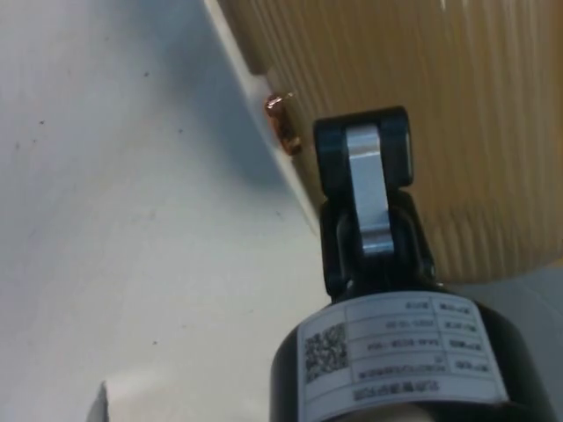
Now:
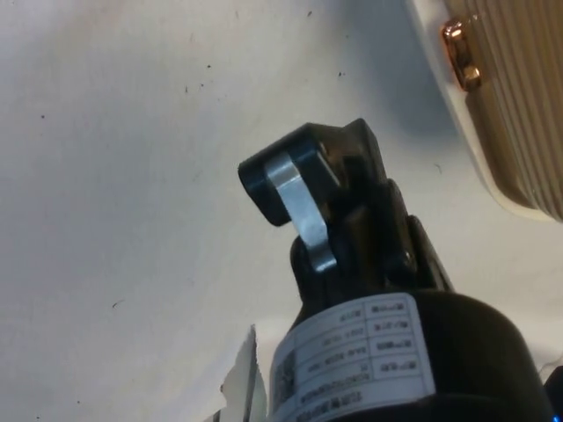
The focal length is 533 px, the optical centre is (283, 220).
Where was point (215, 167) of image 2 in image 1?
[53, 222]
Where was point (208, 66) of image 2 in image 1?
[41, 122]
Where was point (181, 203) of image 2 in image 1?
[16, 261]
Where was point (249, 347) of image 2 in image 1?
[100, 406]
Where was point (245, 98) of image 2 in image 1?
[84, 152]
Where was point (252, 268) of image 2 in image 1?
[100, 323]
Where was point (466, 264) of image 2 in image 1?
[310, 300]
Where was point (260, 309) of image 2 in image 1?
[110, 365]
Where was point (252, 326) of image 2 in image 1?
[103, 383]
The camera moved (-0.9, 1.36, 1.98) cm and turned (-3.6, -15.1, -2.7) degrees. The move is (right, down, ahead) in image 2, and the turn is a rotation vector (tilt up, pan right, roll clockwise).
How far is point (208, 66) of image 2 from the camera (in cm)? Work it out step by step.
Same point in image 1: (41, 122)
Lens distortion: small
Corrected for the turn = (41, 122) rotated by (3.6, 15.1, 2.7) degrees = (199, 88)
Parallax in y = 88 - 66 = 22 px
Pixels from centre = 88 - 220 = -132 px
Depth = (focal length * move down - pixels from centre * move ahead) / parallax = (533 * 1.36 - (-132) * 1.98) / 22 = (724.88 - (-261.36)) / 22 = 986.24 / 22 = 44.8 cm
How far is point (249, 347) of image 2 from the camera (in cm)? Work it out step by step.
Same point in image 1: (100, 406)
Lens distortion: small
Corrected for the turn = (100, 406) rotated by (3.6, 15.1, 2.7) degrees = (242, 355)
Parallax in y = 355 - 347 = 8 px, too small to triangulate
Depth ≈ 63.9 cm
